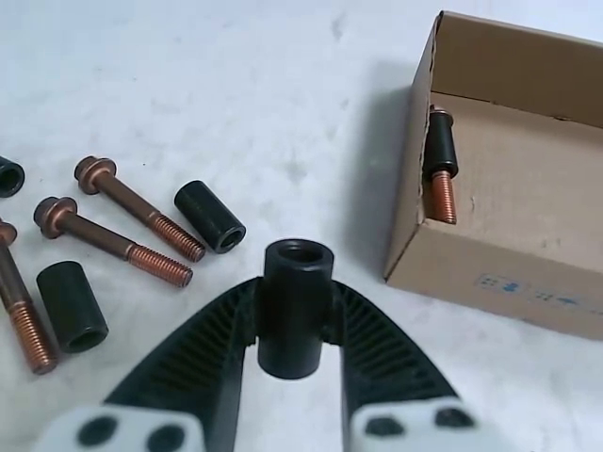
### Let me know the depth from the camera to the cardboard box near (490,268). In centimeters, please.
14.7 cm

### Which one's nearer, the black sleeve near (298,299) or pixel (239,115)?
the black sleeve near (298,299)

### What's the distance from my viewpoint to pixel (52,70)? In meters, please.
0.250 m

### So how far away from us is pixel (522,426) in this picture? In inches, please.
5.9 in

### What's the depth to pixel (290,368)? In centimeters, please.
12.3 cm

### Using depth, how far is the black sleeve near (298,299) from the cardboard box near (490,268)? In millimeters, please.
74 mm

